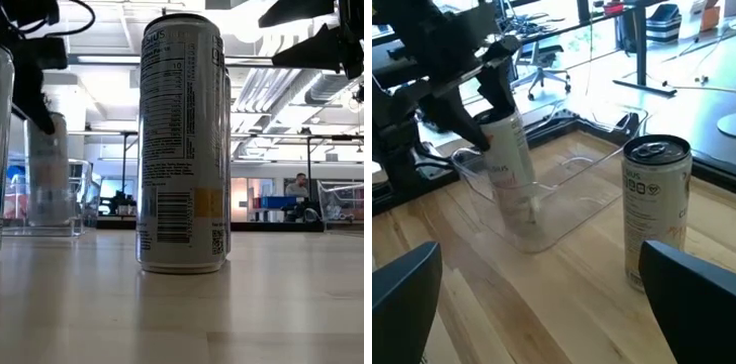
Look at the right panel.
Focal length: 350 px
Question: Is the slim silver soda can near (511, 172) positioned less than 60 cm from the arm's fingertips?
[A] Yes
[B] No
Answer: A

